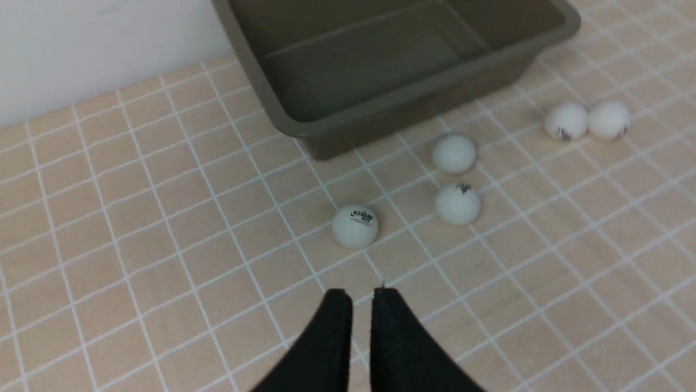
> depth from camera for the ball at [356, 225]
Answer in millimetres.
395 millimetres
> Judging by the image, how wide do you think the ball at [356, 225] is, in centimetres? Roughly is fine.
4 centimetres
